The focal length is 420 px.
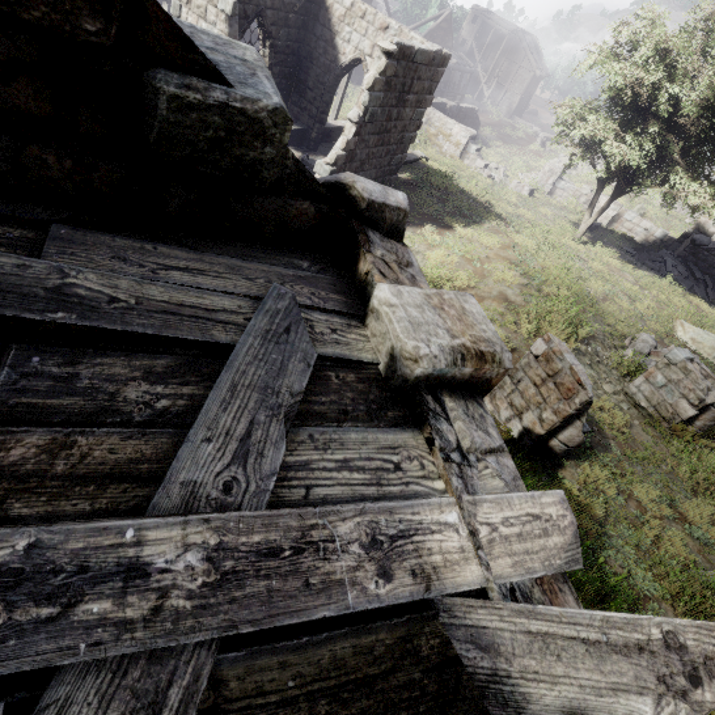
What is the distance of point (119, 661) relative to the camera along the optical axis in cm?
111

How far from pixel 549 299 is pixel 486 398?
5179 millimetres

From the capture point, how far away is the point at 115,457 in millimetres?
1517

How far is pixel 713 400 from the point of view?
9.11 metres

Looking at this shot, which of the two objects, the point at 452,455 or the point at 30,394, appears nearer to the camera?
the point at 30,394

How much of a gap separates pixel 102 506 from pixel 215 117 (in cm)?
182

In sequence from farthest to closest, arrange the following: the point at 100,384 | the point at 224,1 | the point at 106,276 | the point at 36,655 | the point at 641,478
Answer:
the point at 224,1
the point at 641,478
the point at 106,276
the point at 100,384
the point at 36,655

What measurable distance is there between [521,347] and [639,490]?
13.3 feet

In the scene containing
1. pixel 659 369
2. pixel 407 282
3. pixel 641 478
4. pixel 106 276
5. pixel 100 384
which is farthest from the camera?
pixel 659 369

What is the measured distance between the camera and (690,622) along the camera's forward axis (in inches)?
62.7

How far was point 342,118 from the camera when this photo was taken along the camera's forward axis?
2420 centimetres

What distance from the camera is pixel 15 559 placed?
1.14m

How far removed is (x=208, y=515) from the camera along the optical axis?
139 cm

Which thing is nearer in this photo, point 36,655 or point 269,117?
point 36,655

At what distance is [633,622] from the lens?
1.59 m

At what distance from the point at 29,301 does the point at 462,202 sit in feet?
57.5

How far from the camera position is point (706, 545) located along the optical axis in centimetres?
700

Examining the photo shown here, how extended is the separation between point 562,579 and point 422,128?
3284 centimetres

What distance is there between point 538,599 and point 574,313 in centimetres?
1022

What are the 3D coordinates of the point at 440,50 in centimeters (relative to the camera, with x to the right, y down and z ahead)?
(259, -959, 1323)

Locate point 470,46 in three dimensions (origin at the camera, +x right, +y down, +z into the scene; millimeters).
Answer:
(15941, -43828, 59740)

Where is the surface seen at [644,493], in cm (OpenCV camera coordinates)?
(504, 239, 738)
